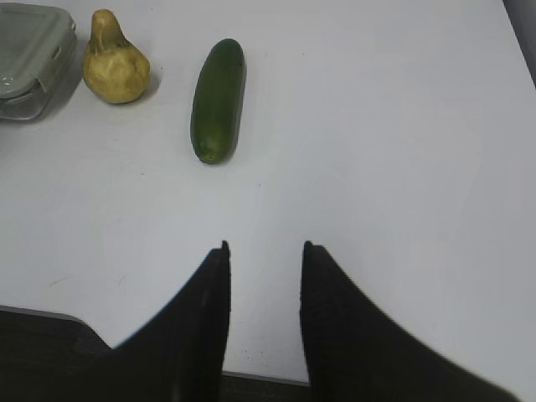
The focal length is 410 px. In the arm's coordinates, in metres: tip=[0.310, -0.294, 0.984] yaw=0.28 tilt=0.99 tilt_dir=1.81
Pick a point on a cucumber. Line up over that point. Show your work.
Cucumber: pixel (219, 100)
Where the gripper would land: (244, 378)
Offset right in the picture ≈ -0.029 m
Offset up in the picture ≈ 0.253 m
Picture right, in the arm's axes = (cos(yaw), sin(yaw)) = (cos(0.28), sin(0.28)) = (0.961, 0.276)
Picture up, in the arm's axes = (-sin(yaw), cos(yaw)) = (-0.276, 0.961)
Move = offset right * picture right + offset up * picture up = -0.029 * (0.961, 0.276) + 0.253 * (-0.276, 0.961) = (-0.098, 0.235) m
New position = tip + move = (0.310, -0.294) + (-0.098, 0.235) = (0.212, -0.059) m
Distance to move = sqrt((-0.098)^2 + 0.235^2) = 0.255 m
Already lined up (within 0.02 m)? 0.255 >= 0.02, so no
